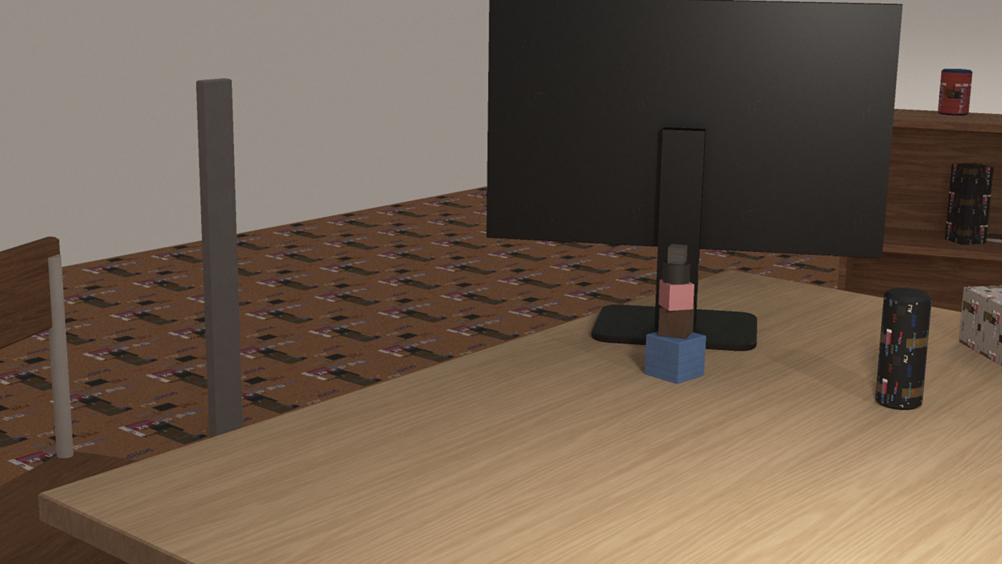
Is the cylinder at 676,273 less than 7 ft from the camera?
yes
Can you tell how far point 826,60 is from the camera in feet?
5.9 ft
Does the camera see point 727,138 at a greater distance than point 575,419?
yes
